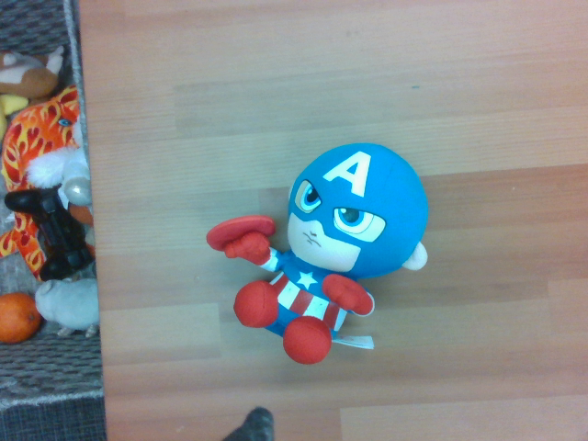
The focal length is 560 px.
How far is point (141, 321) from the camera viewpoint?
44.0 centimetres

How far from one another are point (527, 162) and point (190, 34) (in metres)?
0.276

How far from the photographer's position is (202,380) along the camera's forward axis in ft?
1.430

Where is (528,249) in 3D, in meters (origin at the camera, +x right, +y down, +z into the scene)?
(0.174, 0.026, 0.418)

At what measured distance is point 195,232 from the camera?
1.434 ft

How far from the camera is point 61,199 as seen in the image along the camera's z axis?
0.830 metres

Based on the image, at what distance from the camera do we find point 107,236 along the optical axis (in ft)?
1.454

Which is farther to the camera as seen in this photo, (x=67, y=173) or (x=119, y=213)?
(x=67, y=173)

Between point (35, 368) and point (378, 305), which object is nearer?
point (378, 305)

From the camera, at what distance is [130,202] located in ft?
1.448

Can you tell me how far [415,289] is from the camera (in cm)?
42.4

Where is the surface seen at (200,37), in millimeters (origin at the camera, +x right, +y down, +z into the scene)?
(-74, -139, 438)

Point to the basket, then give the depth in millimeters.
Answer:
(38,386), 638 millimeters

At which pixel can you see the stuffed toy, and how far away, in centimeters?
[344, 240], 35.1 centimeters

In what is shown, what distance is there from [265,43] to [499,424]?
1.109ft

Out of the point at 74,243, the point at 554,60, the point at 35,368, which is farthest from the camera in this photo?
the point at 74,243

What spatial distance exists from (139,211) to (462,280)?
255 mm

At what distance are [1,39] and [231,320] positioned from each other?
66.4 cm

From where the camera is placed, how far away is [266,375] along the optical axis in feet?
1.418
